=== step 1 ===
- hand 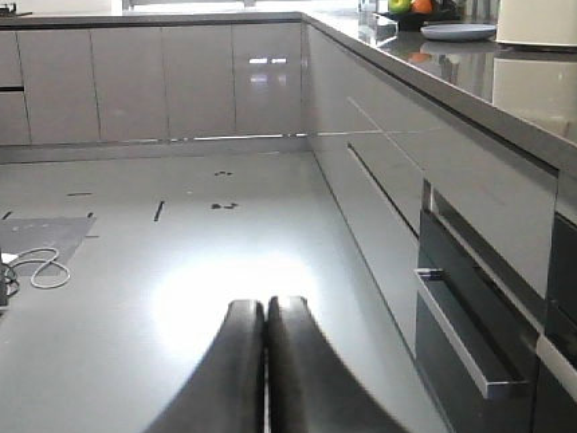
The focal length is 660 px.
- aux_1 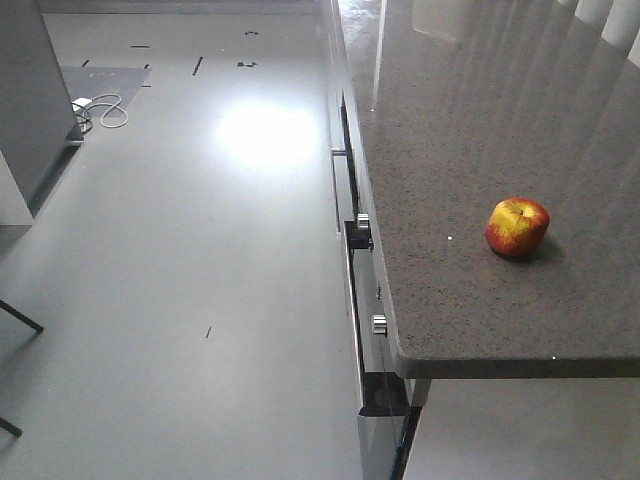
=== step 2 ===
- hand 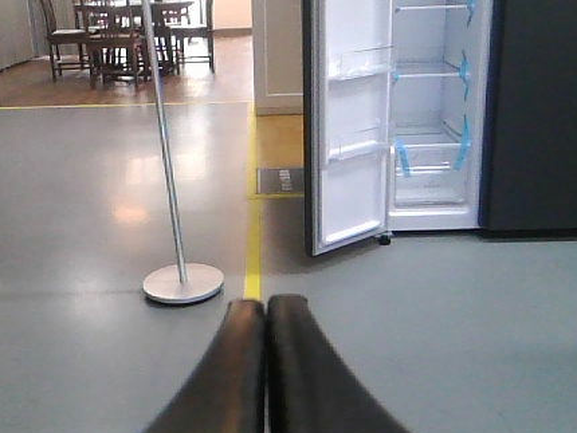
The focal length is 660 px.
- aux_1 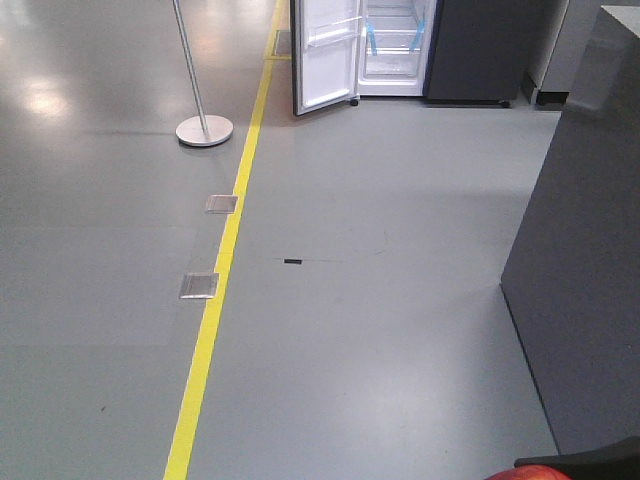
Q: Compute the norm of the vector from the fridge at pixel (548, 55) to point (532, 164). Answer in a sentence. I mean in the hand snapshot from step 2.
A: The distance from the fridge at pixel (548, 55) to point (532, 164) is 0.39 metres.
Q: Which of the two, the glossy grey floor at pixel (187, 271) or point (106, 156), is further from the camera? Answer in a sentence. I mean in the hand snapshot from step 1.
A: Of the glossy grey floor at pixel (187, 271) and point (106, 156), the one sitting further away is point (106, 156).
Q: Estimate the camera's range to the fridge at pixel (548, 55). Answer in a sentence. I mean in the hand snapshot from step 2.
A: The depth of the fridge at pixel (548, 55) is 2.30 metres.
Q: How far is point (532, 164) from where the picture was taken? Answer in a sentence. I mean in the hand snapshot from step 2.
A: Point (532, 164) appears at a camera distance of 2.44 metres.
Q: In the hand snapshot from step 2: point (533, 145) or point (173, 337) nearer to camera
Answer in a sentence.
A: Of point (533, 145) and point (173, 337), the lower depth value goes to point (173, 337).
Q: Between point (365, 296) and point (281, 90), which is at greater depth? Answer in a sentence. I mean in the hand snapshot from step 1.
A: Between point (365, 296) and point (281, 90), the one lying at greater depth is point (281, 90).
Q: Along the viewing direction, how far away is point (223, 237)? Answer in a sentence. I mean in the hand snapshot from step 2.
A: From the look of it, point (223, 237) is 2.63 metres from the camera.
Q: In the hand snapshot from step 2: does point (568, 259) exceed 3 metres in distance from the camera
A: no
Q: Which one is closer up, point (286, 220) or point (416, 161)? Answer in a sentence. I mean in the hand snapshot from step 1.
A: Of point (286, 220) and point (416, 161), the camera is closer to point (416, 161).
